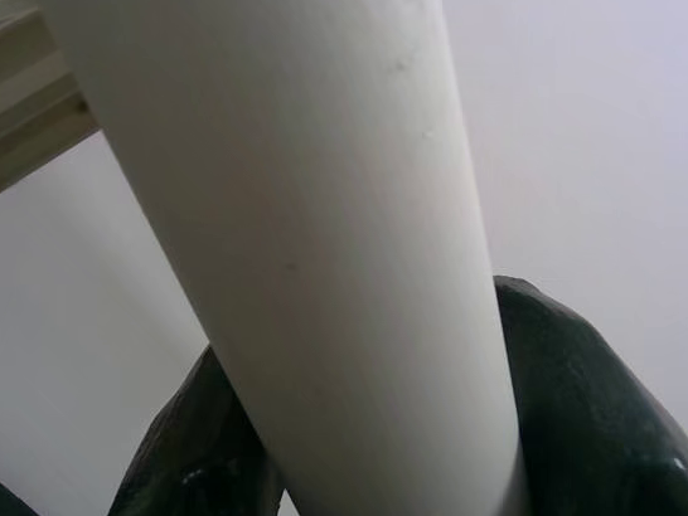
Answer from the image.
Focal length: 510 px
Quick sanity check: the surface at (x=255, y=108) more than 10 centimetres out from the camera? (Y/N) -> N
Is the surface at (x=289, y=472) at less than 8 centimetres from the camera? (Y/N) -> Y
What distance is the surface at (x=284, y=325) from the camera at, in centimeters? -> Maybe 5.4 centimetres.
